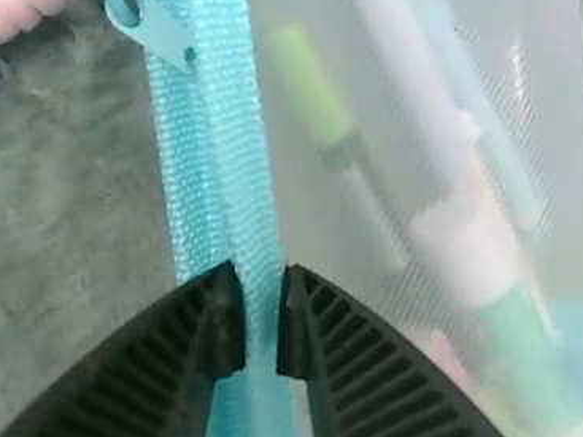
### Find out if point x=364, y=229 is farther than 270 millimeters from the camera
No

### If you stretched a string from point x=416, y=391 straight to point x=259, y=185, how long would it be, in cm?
5.2 centimeters

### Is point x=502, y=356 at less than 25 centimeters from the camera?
Yes

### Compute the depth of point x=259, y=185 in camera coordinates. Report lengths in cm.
13.5 centimeters

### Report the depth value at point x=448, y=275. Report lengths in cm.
19.1 centimeters

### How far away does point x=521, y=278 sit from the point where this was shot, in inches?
8.0 inches

